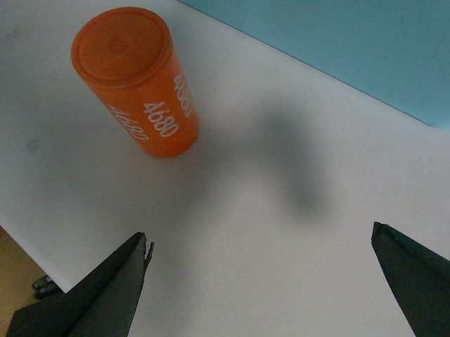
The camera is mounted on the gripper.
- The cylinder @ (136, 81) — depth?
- 11.9 centimetres
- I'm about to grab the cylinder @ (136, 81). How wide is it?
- 4.3 centimetres
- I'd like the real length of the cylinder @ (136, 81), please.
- 8.8 centimetres
